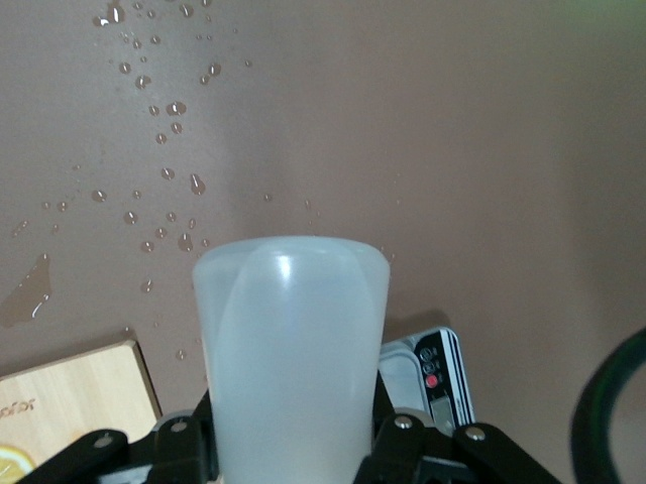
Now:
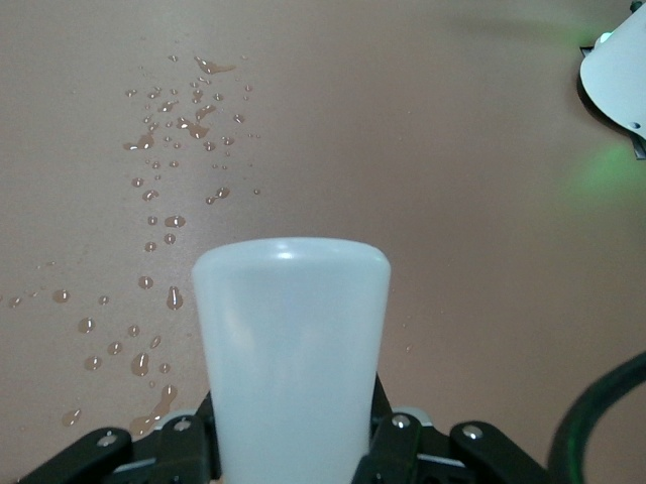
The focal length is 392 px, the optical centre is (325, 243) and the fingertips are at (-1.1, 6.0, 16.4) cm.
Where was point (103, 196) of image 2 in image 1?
[96, 89]
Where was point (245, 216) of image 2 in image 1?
[244, 94]
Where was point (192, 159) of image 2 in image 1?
[173, 31]
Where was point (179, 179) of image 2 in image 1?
[166, 59]
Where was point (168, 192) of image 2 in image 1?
[159, 75]
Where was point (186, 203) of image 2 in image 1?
[181, 86]
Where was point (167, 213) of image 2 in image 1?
[165, 100]
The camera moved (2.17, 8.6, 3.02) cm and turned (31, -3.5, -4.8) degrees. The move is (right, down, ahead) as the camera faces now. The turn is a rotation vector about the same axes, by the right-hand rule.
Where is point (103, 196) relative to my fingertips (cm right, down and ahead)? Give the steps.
Match in image 1: (96, 89)
Lens distortion: small
Without the rotation = (96, 89) rotated by (-31, 3.5, 4.8) degrees = (145, 294)
Shift in y = 294 − 196 = 98 px
Pixels from centre = 294 − 243 = 51 px
Depth = (focal length × move down − pixels from centre × move ahead) ÷ shift = (392 × 8.6 − 51 × 3.02) ÷ 98 = (3371.2 − 154.02) ÷ 98 = 3217.18 ÷ 98 = 32.8 cm
Right of the camera ≈ -18.7 cm
Down from the camera ≈ -4.0 cm
From the fingertips = (right, down, depth) − fingertips = (-18.7, -4.0, 32.8) − (-1.1, 6.0, 16.4) = (-17.6, -10.0, 16.4) cm
Between the fingers? no
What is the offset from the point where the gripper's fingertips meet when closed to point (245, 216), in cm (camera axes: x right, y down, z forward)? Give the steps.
Match in image 1: (244, 94)
Lens distortion: small
Without the rotation = (244, 94) rotated by (-31, 3.5, 4.8) degrees = (276, 309)
Shift in y = 309 − 216 = 93 px
Pixels from centre = 309 − 243 = 66 px
Depth = (focal length × move down − pixels from centre × move ahead) ÷ shift = (392 × 8.6 − 66 × 3.02) ÷ 93 = (3371.2 − 199.32) ÷ 93 = 3171.88 ÷ 93 = 34.1 cm
Right of the camera = (x − centre x) × depth ÷ focal length = (245 − 325) × 34.1 ÷ 392 = -7.0 cm
Down from the camera = (y − centre y) × depth ÷ focal length = (216 − 243) × 34.1 ÷ 392 = -2.3 cm
From the fingertips = (right, down, depth) − fingertips = (-7.0, -2.3, 34.1) − (-1.1, 6.0, 16.4) = (-5.9, -8.3, 17.7) cm
Between the fingers? no
